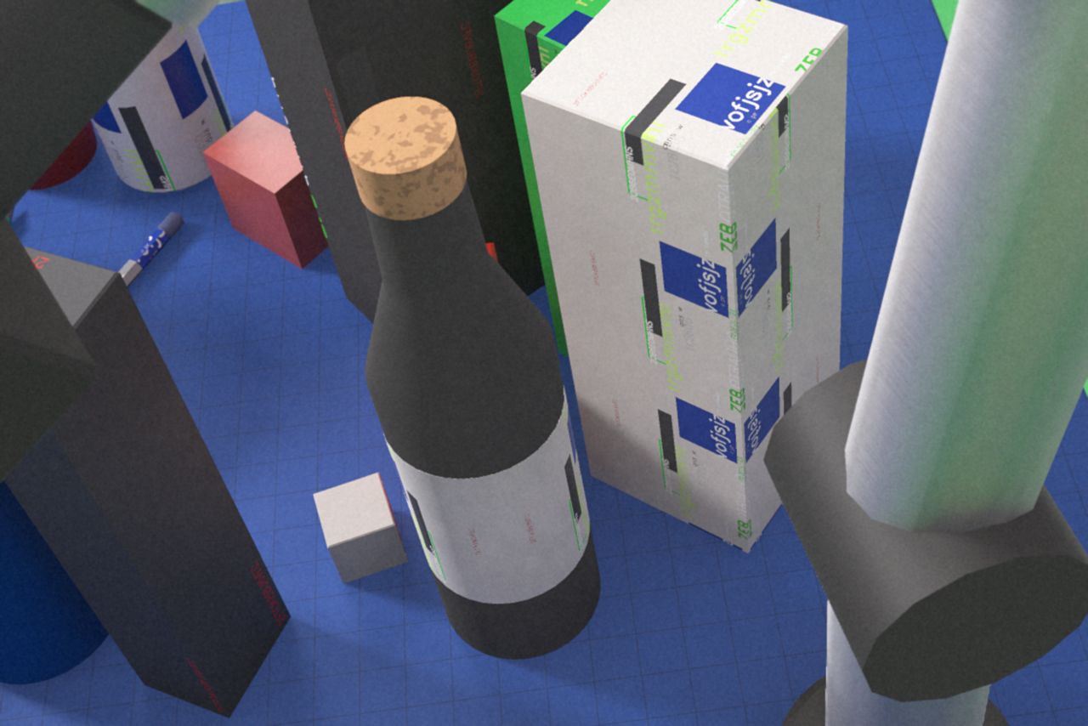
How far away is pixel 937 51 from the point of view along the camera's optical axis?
0.752 m

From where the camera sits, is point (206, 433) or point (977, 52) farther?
point (206, 433)

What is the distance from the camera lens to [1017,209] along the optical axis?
0.281 metres

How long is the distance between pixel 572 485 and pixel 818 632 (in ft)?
0.372

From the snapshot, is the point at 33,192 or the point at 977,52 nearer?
the point at 977,52

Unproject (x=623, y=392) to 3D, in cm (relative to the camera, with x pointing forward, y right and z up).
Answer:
(55.6, 2.8, -1.0)

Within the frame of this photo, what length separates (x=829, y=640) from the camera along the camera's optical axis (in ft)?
1.418

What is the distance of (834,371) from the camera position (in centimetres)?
58.8

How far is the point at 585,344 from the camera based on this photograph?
549 mm

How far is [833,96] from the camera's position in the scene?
0.479 meters

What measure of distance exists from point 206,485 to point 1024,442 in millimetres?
285

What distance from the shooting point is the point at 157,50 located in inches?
27.33

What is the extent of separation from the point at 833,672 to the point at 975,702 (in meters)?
0.039

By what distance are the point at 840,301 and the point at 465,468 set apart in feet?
0.538

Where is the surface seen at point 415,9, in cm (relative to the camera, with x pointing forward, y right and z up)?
(54.8, -4.5, 12.4)

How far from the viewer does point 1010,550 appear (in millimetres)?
346

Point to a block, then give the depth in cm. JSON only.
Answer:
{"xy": [267, 189], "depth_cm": 67.9}

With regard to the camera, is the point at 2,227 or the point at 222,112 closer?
the point at 2,227
